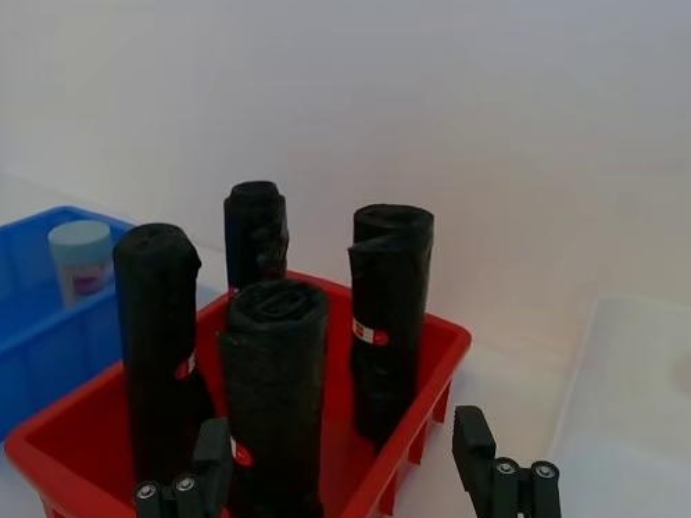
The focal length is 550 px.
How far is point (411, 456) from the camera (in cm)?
35.7
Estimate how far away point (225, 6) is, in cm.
50.1
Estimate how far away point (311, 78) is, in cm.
48.2
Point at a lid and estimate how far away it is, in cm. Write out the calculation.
Pixel: (79, 243)
Endpoints: (50, 248), (110, 239)
Apparent span = √((110 - 50)² + (248 - 239)²) = 61 px
True span ≈ 4.7 cm
Depth = focal length × true span / apparent span = 550 × 4.7 / 61 = 42.4 cm
